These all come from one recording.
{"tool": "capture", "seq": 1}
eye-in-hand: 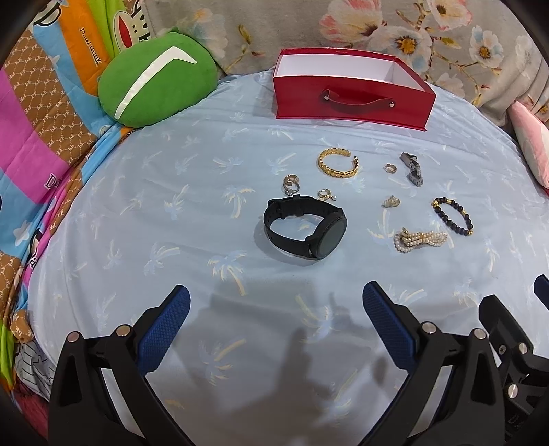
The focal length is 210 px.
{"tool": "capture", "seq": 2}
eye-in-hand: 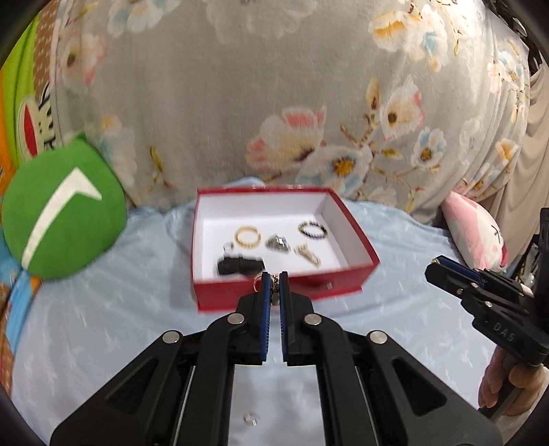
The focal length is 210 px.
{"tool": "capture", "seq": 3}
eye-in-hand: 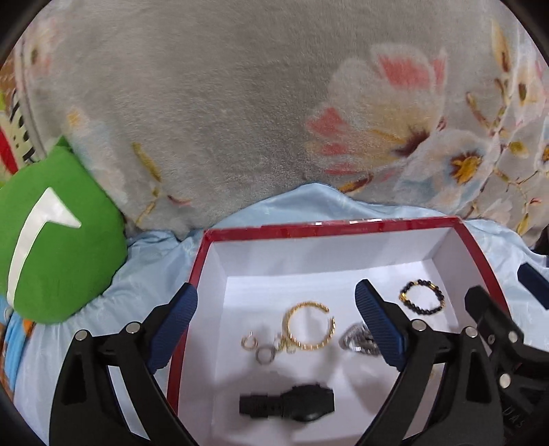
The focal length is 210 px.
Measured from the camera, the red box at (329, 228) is 22.0 cm away.
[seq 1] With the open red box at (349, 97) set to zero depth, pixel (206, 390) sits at -19.0 cm.
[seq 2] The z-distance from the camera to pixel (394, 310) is 36.7 cm.
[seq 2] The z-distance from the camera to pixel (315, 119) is 42.9 cm.
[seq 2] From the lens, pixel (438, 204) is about 62.7 cm away.
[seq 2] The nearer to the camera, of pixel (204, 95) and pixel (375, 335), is pixel (375, 335).
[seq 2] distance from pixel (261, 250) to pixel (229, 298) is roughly 16.3 cm
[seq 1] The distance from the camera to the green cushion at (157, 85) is 40.8 cm.
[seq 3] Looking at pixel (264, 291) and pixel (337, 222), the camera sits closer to pixel (337, 222).
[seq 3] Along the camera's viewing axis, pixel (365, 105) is 18.8 cm out.
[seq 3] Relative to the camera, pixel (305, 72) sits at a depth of 16.9 cm.
